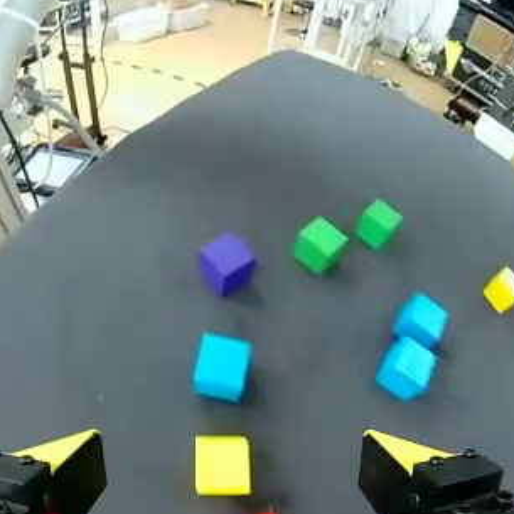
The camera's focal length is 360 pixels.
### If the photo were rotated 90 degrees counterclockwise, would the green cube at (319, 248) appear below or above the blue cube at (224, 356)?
above

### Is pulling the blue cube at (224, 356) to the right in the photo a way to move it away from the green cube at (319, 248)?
no

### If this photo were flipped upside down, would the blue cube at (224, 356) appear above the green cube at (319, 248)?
yes

